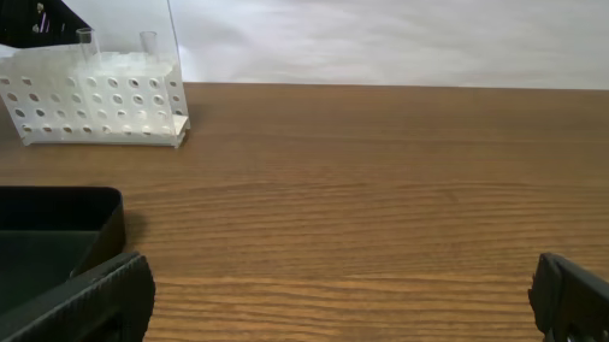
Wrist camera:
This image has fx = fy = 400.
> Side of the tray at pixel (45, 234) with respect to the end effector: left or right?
left
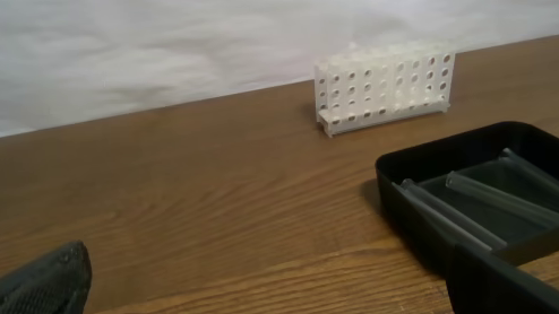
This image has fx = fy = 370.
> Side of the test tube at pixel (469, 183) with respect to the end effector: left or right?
right
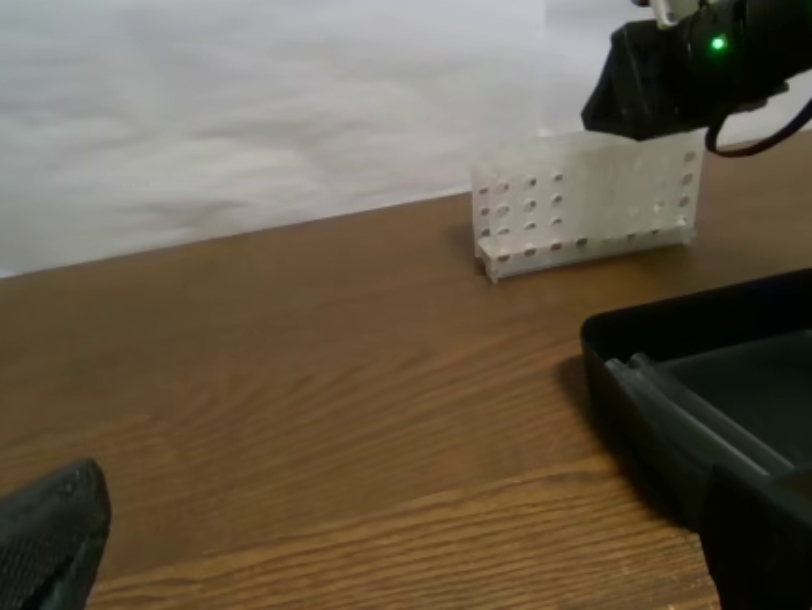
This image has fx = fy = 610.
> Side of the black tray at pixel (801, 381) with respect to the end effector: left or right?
right
